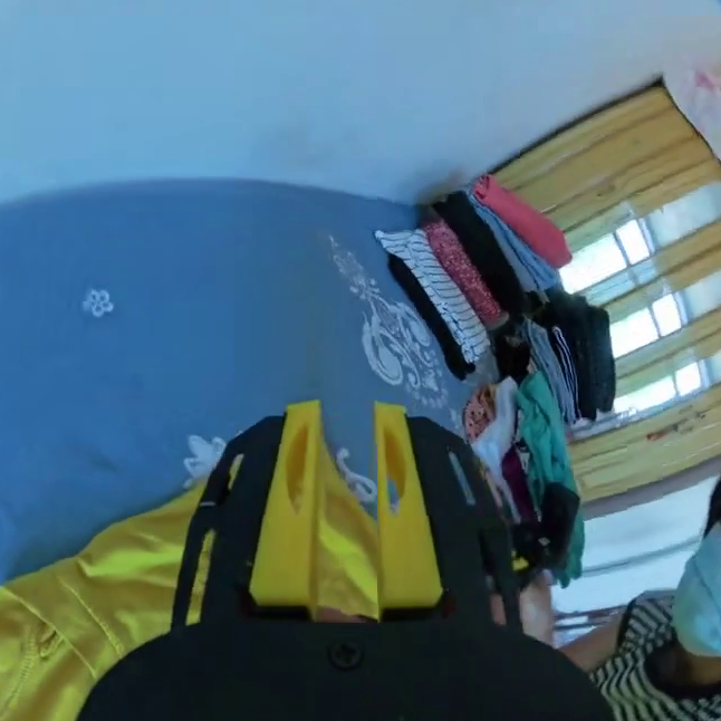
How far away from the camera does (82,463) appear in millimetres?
184

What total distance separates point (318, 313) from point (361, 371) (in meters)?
0.120

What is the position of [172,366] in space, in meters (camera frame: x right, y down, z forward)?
(-0.193, 0.000, 0.288)

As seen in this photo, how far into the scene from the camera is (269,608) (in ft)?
0.168

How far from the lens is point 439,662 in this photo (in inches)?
1.45

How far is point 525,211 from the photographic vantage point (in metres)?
0.987

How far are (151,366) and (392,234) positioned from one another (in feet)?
2.595

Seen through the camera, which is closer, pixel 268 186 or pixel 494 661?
pixel 494 661

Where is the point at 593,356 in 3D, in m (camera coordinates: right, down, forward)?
(0.962, -0.055, 1.102)

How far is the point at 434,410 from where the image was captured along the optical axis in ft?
2.171

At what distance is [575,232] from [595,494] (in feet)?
5.262

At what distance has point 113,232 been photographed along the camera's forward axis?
29.0 centimetres

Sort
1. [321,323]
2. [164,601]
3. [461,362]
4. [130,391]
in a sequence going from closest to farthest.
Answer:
1. [164,601]
2. [130,391]
3. [321,323]
4. [461,362]

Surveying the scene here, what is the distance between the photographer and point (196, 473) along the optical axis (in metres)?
0.258

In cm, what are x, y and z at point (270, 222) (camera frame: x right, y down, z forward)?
(-15.6, -25.2, 52.7)

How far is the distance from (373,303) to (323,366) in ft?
0.838

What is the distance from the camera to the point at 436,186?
1.208 metres

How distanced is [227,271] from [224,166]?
23.9cm

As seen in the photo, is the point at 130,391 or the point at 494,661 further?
the point at 130,391

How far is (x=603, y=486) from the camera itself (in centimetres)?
156.3

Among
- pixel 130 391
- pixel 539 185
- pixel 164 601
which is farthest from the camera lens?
pixel 539 185

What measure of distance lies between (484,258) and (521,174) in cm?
79.7

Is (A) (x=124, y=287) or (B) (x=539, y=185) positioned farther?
(B) (x=539, y=185)
